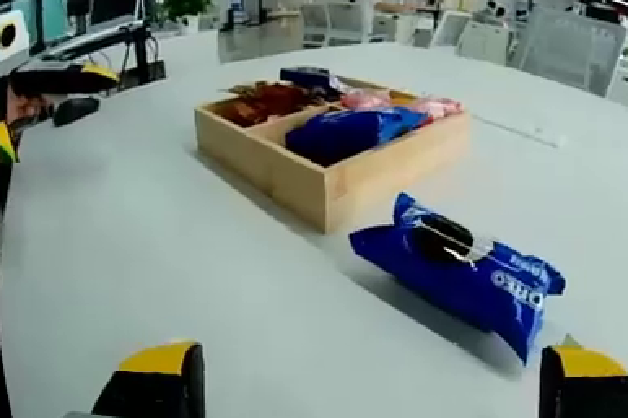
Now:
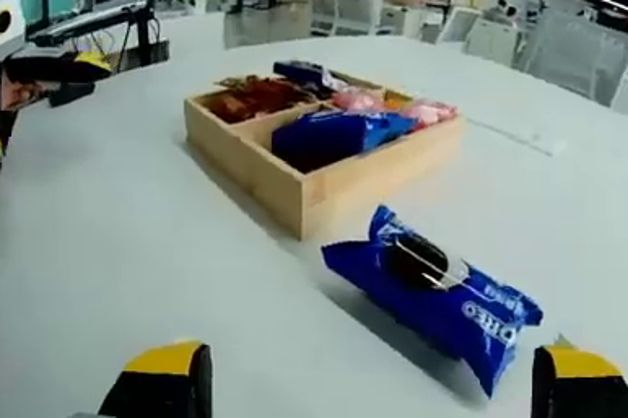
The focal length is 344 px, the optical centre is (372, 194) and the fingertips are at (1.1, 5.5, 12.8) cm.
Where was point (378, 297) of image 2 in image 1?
[407, 279]
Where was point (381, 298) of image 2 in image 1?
[410, 280]
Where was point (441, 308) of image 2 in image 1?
[470, 281]
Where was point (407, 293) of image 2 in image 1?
[435, 271]
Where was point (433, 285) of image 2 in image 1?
[459, 260]
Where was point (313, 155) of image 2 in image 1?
[329, 151]
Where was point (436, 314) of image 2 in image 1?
[465, 288]
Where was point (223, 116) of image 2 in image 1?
[237, 121]
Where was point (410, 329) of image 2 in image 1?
[438, 307]
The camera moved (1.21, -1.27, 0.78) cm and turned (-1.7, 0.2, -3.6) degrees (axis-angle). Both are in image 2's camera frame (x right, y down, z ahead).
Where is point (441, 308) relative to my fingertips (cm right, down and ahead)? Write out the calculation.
Match in image 1: (470, 281)
Lens distortion: small
With the camera's turn undone = (470, 281) rotated by (1.7, -0.2, 3.6) degrees = (463, 276)
Disparity in y = 276 - 308 = -32 px
Pixels from centre = 276 - 194 = 82 px
Depth = (focal length * move down - pixels from centre * move ahead) / disparity = (344 * (-1.27) - 82 * 0.78) / (-32) = (-436.88 - 63.96) / (-32) = -500.84 / (-32) = 15.7 cm
Right of the camera ≈ 3.3 cm
Down from the camera ≈ 5.5 cm
From the fingertips = (right, down, depth) - fingertips = (3.3, 5.5, 15.7) - (1.1, 5.5, 12.8) = (2.2, 0.0, 2.9) cm
Would the fingertips close on that exact spot? no
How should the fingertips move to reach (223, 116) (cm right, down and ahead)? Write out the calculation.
Match in image 1: (237, 121)
Lens distortion: too large to triangulate
Depth ≈ 28.3 cm
Right of the camera ≈ -13.4 cm
Down from the camera ≈ -7.1 cm
From the fingertips = (right, down, depth) - fingertips = (-13.4, -7.1, 28.3) - (1.1, 5.5, 12.8) = (-14.5, -12.6, 15.5) cm
Would the fingertips close on that exact spot? no
